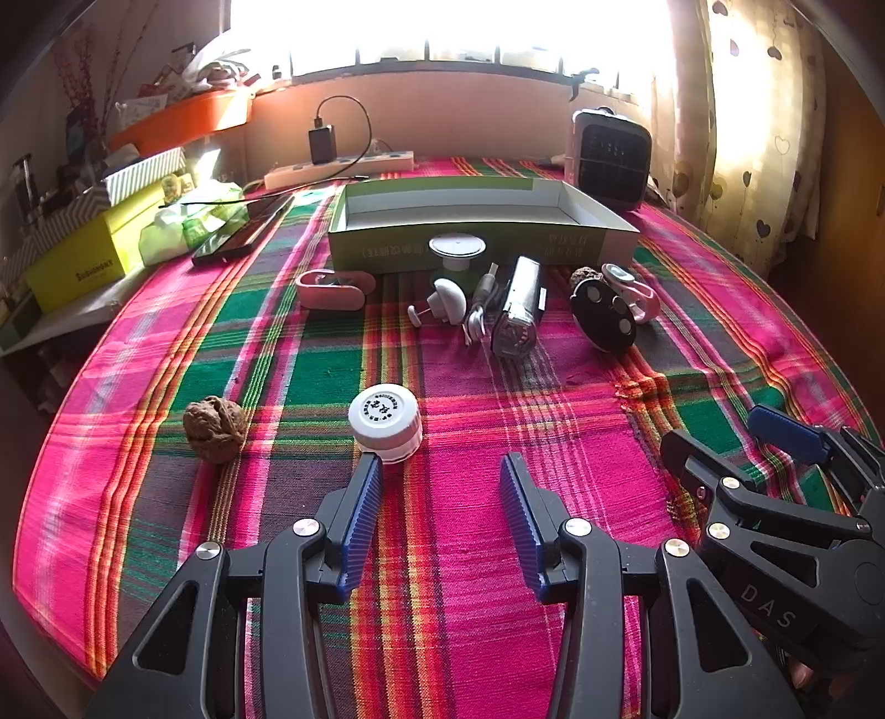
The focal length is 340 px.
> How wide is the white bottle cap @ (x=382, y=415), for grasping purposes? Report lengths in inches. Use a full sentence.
The width across the white bottle cap @ (x=382, y=415) works out to 1.0 in.
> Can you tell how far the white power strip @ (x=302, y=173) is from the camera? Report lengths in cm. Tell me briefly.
The depth of the white power strip @ (x=302, y=173) is 45.5 cm.
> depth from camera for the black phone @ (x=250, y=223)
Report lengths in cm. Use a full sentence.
From the lens, the black phone @ (x=250, y=223) is about 30.9 cm away.
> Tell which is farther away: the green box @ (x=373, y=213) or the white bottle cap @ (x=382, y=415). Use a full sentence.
Given the green box @ (x=373, y=213) and the white bottle cap @ (x=382, y=415), the farther one from the lens is the green box.
